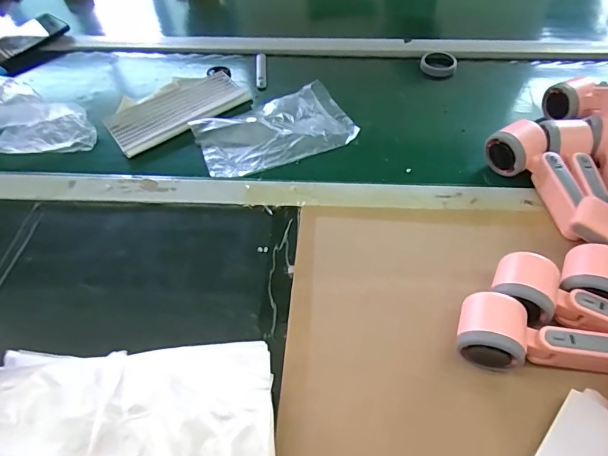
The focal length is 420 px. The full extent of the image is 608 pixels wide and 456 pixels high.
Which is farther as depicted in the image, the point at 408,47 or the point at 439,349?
the point at 408,47

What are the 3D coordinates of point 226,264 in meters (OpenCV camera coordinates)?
(-0.086, 0.040, 0.481)

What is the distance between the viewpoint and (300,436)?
36.4 centimetres

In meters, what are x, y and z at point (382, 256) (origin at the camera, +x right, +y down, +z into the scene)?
(0.089, 0.031, 0.465)

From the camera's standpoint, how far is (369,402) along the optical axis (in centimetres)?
37.2

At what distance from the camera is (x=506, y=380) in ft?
1.220

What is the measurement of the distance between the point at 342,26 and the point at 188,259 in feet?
3.415

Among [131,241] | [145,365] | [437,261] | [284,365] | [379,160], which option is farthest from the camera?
[379,160]

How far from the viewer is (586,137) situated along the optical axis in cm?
49.4

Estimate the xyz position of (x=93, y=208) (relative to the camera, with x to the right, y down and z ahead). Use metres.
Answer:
(-0.252, -0.023, 0.530)

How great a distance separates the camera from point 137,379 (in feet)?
1.155

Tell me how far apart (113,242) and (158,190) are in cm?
9.0

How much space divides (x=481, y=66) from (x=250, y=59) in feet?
1.261

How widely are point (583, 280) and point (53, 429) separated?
46.5cm

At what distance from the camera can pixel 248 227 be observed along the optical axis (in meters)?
0.508

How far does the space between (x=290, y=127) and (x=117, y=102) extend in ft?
0.910

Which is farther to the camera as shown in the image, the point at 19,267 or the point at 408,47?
the point at 408,47

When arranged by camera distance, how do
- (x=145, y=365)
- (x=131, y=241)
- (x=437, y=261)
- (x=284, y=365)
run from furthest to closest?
(x=131, y=241)
(x=437, y=261)
(x=284, y=365)
(x=145, y=365)

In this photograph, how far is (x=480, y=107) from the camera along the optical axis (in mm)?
618

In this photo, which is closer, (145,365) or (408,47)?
(145,365)

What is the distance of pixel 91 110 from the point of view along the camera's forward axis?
643mm

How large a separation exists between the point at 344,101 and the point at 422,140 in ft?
0.442

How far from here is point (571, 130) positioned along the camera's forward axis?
0.498 metres
